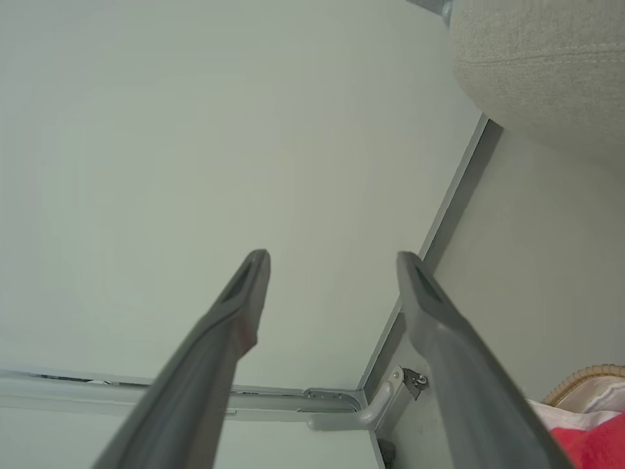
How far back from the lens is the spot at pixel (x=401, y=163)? 0.666 meters.
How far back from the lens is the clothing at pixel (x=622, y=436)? 0.274 meters.
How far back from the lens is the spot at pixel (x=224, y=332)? 0.081 meters.
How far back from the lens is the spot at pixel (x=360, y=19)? 0.545 meters.
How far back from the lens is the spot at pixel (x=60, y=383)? 0.721 meters.
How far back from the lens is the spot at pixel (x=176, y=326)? 0.780 meters.
